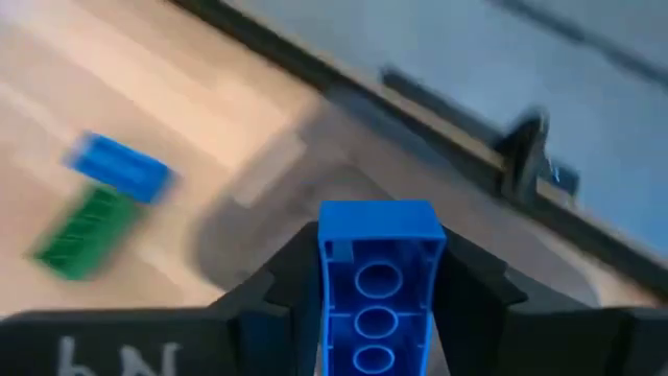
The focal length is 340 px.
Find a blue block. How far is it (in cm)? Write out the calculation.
Location: (381, 236)
Opposite edges: (324, 288), (432, 288)
Size in the image = 432 - 324 = 108 px
Physical size ≈ 2.8 cm
Depth = focal length × physical size / size in the image = 340 × 2.8 / 108 = 8.8 cm
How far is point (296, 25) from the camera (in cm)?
30.9
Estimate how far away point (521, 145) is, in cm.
23.7
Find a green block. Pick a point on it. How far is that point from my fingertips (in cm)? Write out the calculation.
Where the fingertips would meet: at (364, 242), depth ≈ 10.9 cm
Green block: at (73, 252), depth ≈ 22.5 cm
Ahead = object depth - fingertip depth = 22.5 - 10.9 = 11.6 cm
Right of the fingertips ≈ -18.5 cm
Down from the fingertips ≈ 2.7 cm
Total distance = √(ahead² + right² + down²) = √(11.6² + (-18.5)² + 2.7²) = 22.0 cm
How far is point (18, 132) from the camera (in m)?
0.264
